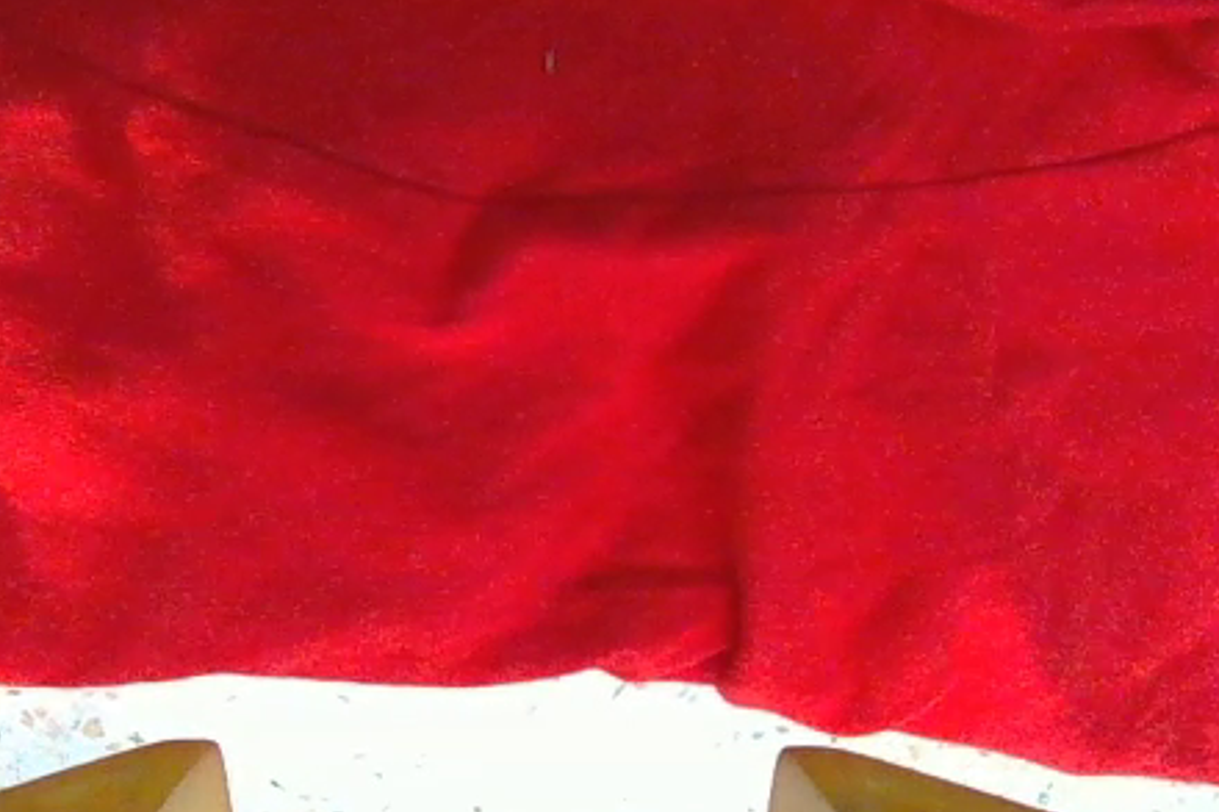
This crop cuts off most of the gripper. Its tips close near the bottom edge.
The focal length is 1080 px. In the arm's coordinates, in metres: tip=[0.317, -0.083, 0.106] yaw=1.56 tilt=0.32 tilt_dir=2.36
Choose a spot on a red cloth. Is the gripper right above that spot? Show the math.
Red cloth: at (477, 214)
Spot straight below the gripper: (388, 517)
Error right in the picture ≈ 0.014 m
Error up in the picture ≈ 0.046 m
Picture right, in the arm's axes = (cos(yaw), sin(yaw)) = (cos(1.56), sin(1.56)) = (0.011, 1.000)
Picture up, in the arm's axes = (-sin(yaw), cos(yaw)) = (-1.000, 0.011)
Move = error right · picture right + error up · picture up = 0.014 · (0.011, 1.000) + 0.046 · (-1.000, 0.011) = (-0.046, 0.015) m
Target = tip + move = (0.317, -0.083) + (-0.046, 0.015) = (0.271, -0.068) m
Length of the move = √((-0.046)² + 0.015²) = 0.048 m
Lined up (within 0.02 m)? 0.048 ≥ 0.02, so no
